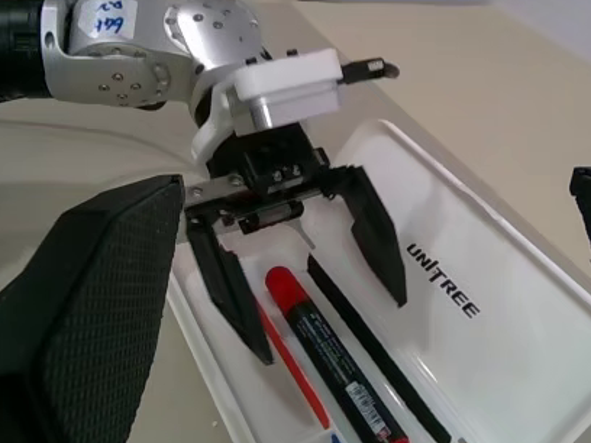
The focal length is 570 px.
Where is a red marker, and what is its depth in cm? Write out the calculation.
Pixel: (368, 416)
Edge pixels: (321, 377), (350, 357)
Apparent size = sqrt((350 - 321)^2 + (377 - 357)^2) = 35 px
Real size ≈ 1.8 cm
Distance from the camera = focal length * real size / apparent size = 570 * 1.8 / 35 = 29.3 cm
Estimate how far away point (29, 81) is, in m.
0.299
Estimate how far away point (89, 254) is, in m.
0.068
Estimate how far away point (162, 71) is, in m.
0.305
